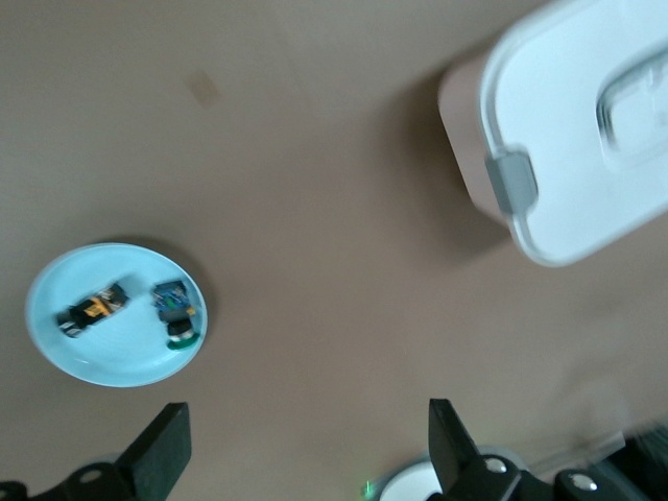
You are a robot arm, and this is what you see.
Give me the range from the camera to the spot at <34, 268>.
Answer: 17.5 inches
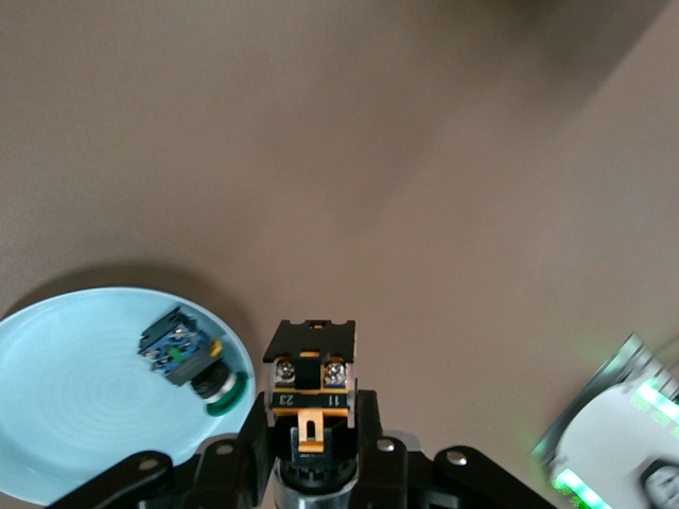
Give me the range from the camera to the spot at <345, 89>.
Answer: 11.0 inches
